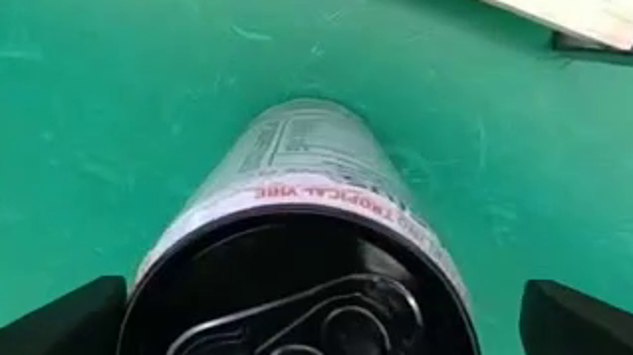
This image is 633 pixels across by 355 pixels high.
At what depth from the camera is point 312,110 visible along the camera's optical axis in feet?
0.672

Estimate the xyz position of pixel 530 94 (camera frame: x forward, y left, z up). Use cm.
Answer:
(23.6, -7.6, 3.0)

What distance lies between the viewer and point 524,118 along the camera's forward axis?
23.8cm

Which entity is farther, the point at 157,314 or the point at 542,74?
the point at 542,74

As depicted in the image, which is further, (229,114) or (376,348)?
(229,114)

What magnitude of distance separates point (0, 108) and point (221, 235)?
0.193 meters

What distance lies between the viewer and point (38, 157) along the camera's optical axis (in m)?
0.252

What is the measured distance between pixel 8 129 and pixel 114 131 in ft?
0.145

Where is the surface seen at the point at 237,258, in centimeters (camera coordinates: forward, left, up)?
(9.6, 1.2, -1.2)

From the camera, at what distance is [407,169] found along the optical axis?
9.63 inches

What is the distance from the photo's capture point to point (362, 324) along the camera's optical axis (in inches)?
3.81

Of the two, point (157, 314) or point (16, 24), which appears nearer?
point (157, 314)

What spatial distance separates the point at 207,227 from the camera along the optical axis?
93 millimetres

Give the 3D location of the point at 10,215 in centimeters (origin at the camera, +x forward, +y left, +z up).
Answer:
(25.6, 12.7, -1.6)

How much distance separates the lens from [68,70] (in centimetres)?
24.5

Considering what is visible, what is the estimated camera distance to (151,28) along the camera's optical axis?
241 mm

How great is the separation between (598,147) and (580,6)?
0.068 meters

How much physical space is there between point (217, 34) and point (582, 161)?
0.464 feet

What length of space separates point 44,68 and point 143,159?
2.08 inches

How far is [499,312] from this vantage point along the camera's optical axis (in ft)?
0.822

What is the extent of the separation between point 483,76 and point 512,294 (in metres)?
0.083
